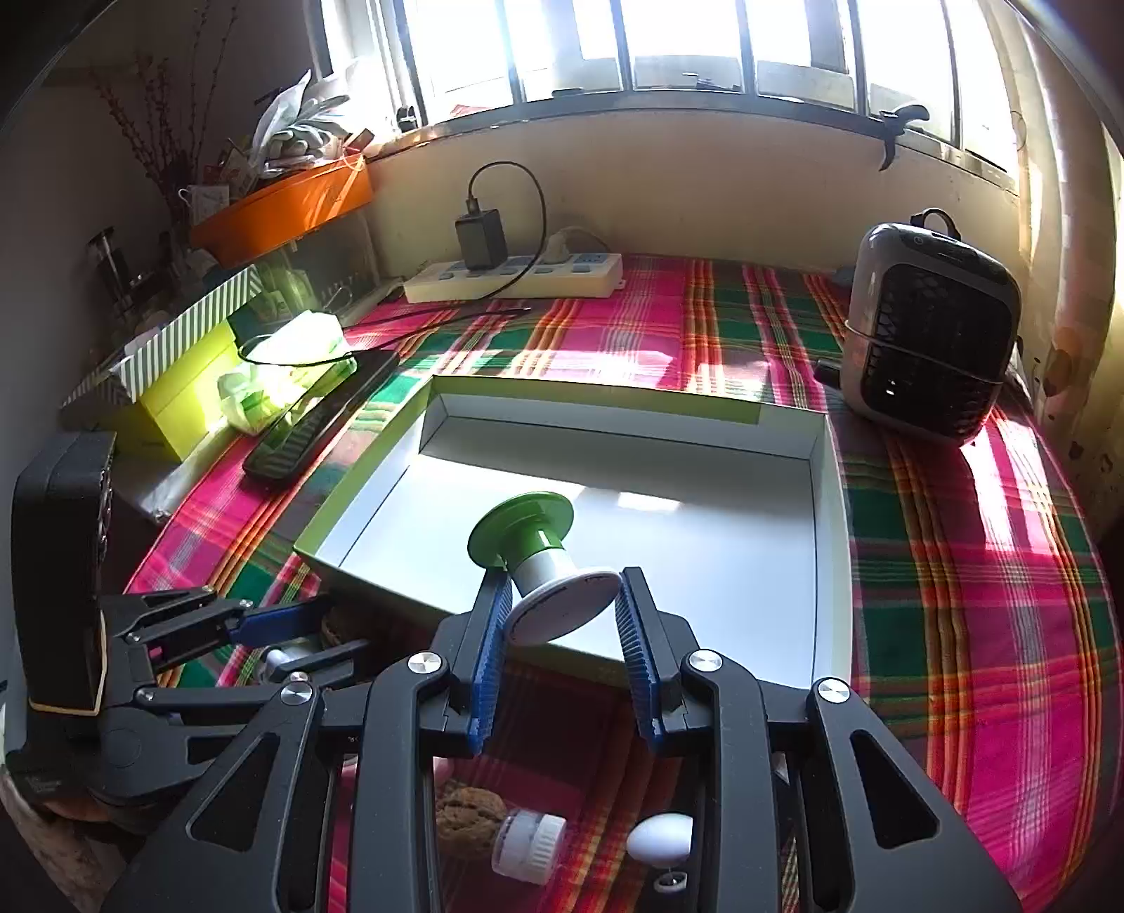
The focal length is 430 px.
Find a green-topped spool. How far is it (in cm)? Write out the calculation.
Position in the image: (520, 534)
Edges: (513, 498), (574, 630)
Size in pixels = √((574 - 513)² + (630 - 498)²) = 145 px
Actual size ≈ 3.8 cm
Distance from the camera = focal length · actual size / size in pixels = 430 · 3.8 / 145 = 11.3 cm
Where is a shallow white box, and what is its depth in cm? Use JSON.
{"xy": [720, 496], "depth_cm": 21.3}
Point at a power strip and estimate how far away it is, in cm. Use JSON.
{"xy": [587, 274], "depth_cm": 39.9}
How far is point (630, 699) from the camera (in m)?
0.15
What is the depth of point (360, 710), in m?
0.07
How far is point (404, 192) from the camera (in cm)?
49.8
